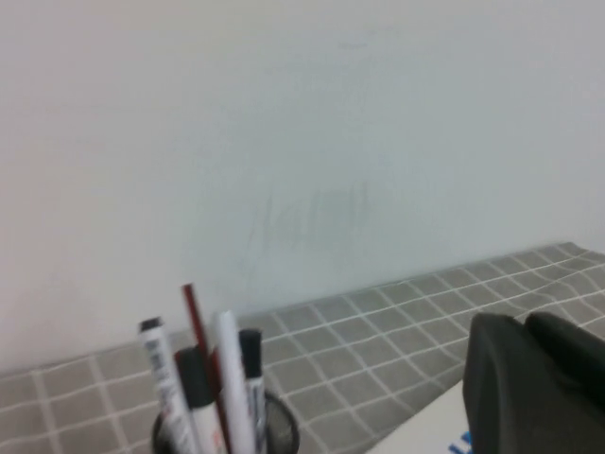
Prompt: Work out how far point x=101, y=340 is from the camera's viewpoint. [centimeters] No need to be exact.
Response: Estimated at 54 centimeters.

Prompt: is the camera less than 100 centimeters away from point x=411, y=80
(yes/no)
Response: yes

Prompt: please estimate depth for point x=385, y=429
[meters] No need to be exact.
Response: Maybe 0.51 meters.

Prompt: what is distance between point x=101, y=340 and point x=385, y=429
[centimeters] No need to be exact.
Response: Roughly 27 centimeters.

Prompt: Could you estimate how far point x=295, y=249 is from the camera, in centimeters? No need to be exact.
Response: 61 centimeters from the camera.

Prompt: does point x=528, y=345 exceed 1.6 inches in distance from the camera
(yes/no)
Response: yes

